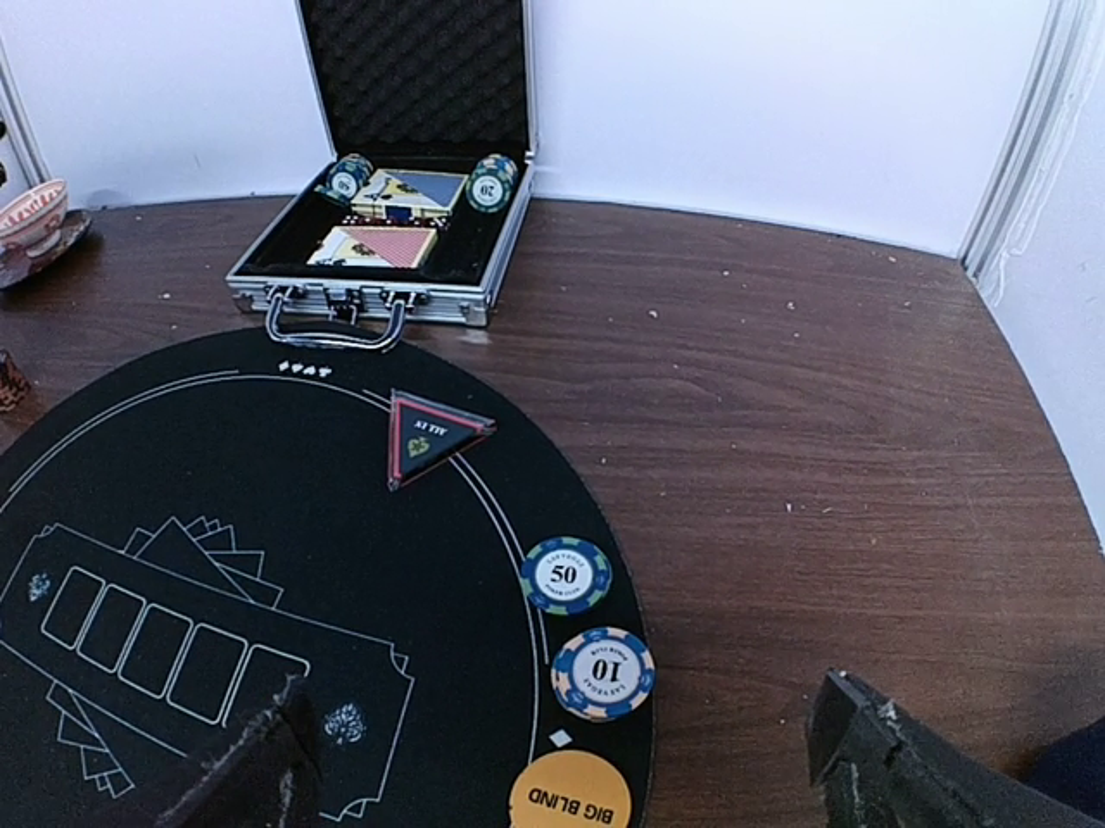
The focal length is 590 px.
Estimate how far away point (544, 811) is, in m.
0.196
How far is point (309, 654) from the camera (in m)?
0.239
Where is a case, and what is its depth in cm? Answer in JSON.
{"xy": [423, 81], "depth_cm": 45.4}
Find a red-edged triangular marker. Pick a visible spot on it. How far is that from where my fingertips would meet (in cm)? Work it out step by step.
Where the fingertips would meet: pixel (570, 722), depth ≈ 9.2 cm
Red-edged triangular marker: pixel (432, 432), depth ≈ 32.5 cm
Forward = object depth − fingertip depth = 32.5 − 9.2 = 23.3 cm
Right of the fingertips ≈ -7.4 cm
Down from the fingertips ≈ -4.1 cm
Distance = √(forward² + right² + down²) = √(23.3² + (-7.4)² + (-4.1)²) = 24.8 cm
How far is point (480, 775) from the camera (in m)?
0.208
